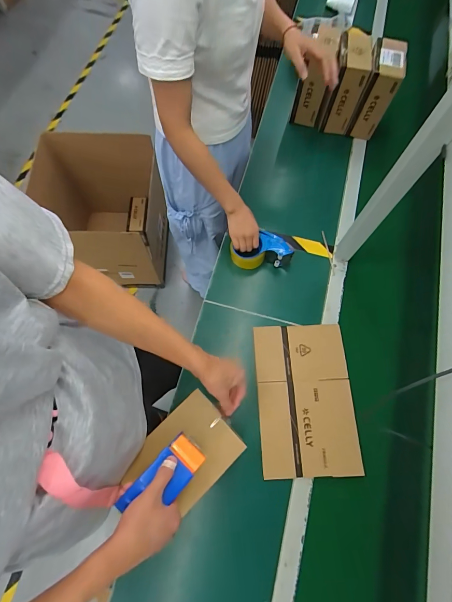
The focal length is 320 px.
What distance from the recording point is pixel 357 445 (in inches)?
27.29

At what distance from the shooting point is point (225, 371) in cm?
55.4

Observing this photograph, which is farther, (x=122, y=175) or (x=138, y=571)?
(x=122, y=175)

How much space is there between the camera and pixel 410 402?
87.1 cm

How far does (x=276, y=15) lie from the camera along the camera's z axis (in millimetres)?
682

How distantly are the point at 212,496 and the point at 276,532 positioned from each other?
149mm

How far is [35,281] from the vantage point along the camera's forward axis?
34.3cm

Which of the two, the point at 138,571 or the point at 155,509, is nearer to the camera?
the point at 155,509

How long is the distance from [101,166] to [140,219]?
0.981 feet

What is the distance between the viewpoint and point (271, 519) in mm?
667

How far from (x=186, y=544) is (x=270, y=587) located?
0.186 meters

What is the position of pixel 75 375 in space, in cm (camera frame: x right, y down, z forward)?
(-20.3, 10.1, 42.8)

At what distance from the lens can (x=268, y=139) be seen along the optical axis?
116.5 cm

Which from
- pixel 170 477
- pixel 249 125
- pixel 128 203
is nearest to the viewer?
pixel 170 477

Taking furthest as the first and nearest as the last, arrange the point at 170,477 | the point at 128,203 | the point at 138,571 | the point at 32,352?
1. the point at 128,203
2. the point at 138,571
3. the point at 170,477
4. the point at 32,352

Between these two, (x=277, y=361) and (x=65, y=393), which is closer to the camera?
(x=65, y=393)

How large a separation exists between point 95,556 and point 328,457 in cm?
49.2

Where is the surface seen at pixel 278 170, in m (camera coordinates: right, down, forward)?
(0.197, -0.488, 1.186)

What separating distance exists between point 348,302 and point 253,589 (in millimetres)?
741

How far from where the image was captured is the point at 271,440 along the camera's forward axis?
2.323 feet

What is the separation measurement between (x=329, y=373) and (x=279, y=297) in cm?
24.5

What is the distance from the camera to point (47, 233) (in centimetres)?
35.3

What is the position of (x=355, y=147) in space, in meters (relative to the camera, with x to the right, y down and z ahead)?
(0.426, -0.504, 1.039)
